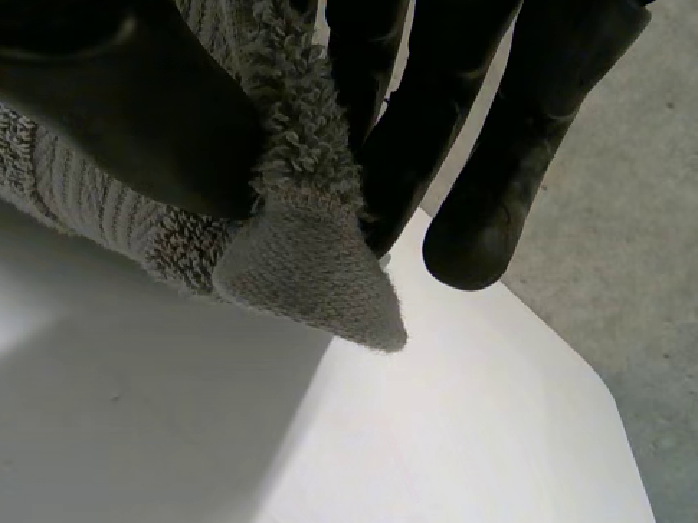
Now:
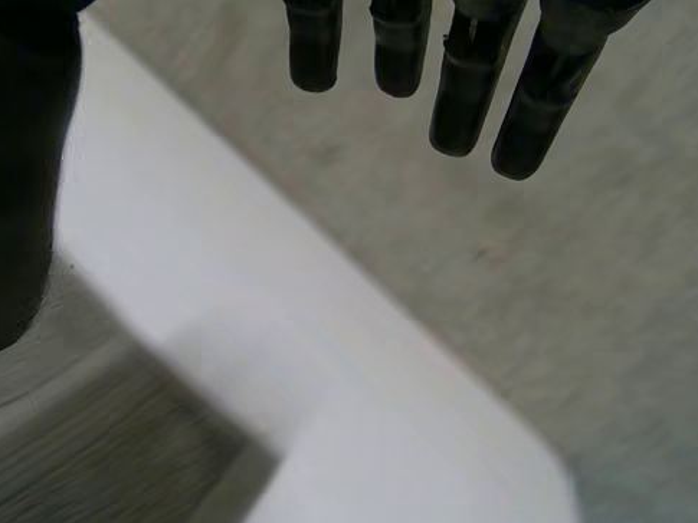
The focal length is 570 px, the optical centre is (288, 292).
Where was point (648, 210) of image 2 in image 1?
[696, 130]
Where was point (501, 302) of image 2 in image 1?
[548, 227]
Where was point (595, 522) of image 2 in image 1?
[633, 437]
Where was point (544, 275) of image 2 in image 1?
[591, 198]
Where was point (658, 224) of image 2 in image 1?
out of view
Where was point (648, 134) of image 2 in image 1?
out of view
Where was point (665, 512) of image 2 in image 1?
out of view
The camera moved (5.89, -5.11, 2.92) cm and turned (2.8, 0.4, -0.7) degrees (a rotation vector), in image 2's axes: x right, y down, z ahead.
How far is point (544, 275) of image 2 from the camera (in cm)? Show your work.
In image 1: (591, 198)
Lens distortion: small
Without the rotation = (591, 198) rotated by (-2.8, -0.4, 0.7) degrees = (585, 230)
Parallax in y = 230 − 275 = -45 px
Pixels from centre = 230 − 292 = -62 px
Depth = (focal length × move down − pixels from centre × move ahead) / parallax = (570 × (-5.11) − (-62) × 2.92) / (-45) = (-2912.7 − (-181.04)) / (-45) = -2731.66 / (-45) = 60.7 cm
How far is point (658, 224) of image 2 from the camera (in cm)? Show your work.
In image 1: out of view, so can't triangulate
Depth by eye ≈ 55.0 cm
